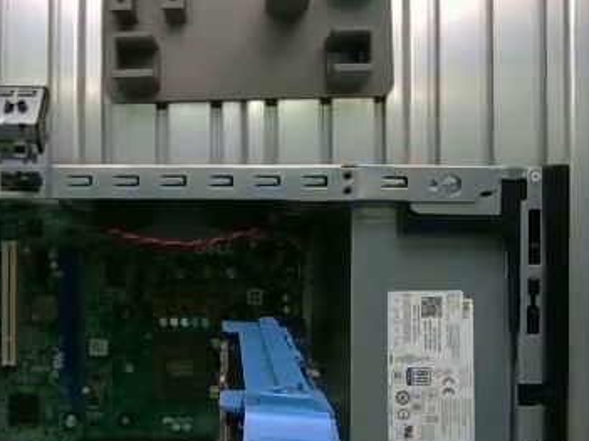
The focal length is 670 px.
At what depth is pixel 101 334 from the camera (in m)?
0.456

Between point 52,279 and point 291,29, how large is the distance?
247 mm

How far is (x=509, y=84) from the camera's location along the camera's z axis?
50.3 centimetres

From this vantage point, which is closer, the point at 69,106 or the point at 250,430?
the point at 250,430

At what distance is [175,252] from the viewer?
45.9 centimetres

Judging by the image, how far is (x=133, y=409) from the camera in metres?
0.458

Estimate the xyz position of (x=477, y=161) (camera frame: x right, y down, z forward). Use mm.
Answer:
(133, -43, 500)

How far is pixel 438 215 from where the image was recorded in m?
0.322

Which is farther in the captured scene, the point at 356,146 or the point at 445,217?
the point at 356,146

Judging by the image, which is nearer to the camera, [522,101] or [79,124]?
[79,124]

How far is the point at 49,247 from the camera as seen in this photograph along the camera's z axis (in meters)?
0.451

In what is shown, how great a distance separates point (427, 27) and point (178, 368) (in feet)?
1.004

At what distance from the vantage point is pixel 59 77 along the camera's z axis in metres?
0.472

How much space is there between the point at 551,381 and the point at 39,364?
327 millimetres

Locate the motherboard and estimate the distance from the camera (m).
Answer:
(135,364), 0.458 m

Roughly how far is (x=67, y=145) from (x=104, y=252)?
85 millimetres

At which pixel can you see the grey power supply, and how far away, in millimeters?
(430, 364), 333 millimeters

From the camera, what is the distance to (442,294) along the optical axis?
1.096ft

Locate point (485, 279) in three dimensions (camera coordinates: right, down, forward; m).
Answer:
(0.093, 0.029, 0.335)
